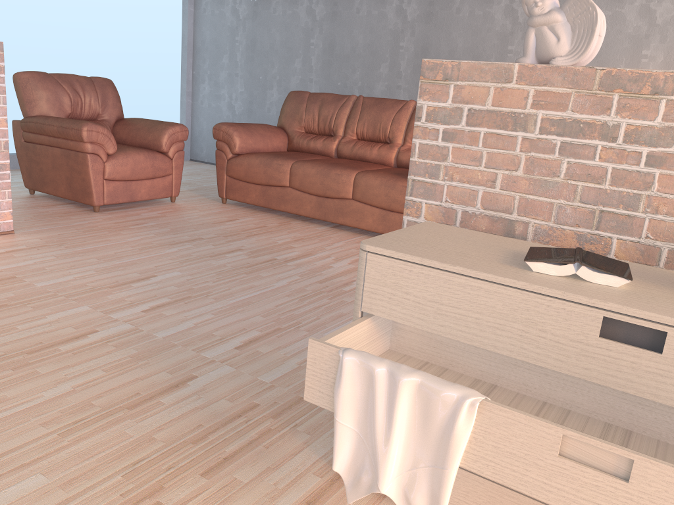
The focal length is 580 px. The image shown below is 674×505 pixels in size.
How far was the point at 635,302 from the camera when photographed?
1.08 meters

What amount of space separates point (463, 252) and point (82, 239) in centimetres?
272

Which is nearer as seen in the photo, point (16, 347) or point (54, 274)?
point (16, 347)

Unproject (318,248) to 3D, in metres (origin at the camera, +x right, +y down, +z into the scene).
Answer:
(-0.11, -0.03, 3.69)

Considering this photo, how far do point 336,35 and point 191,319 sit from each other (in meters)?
4.36

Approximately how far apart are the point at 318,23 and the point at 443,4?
137cm

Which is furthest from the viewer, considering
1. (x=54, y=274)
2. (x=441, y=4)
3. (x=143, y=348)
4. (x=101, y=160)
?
(x=441, y=4)

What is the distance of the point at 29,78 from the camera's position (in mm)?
4250

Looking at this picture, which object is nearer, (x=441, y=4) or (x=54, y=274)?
(x=54, y=274)

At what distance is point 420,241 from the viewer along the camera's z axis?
1.41 meters

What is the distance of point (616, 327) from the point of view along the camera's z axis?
109 cm

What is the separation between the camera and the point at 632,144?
1.41m

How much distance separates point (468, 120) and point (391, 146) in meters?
3.01

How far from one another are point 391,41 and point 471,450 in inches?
204

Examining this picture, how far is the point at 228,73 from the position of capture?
6.78 meters

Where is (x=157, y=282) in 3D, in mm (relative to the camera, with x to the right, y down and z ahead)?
(-858, 143, 2794)

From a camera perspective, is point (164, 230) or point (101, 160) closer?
point (164, 230)

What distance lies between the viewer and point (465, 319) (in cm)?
122

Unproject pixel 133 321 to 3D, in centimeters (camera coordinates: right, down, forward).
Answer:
(-81, 27, 232)

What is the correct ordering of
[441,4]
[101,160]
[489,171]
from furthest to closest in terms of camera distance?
[441,4]
[101,160]
[489,171]

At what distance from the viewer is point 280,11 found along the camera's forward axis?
625cm

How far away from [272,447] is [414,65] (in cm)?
466

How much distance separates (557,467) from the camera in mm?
953
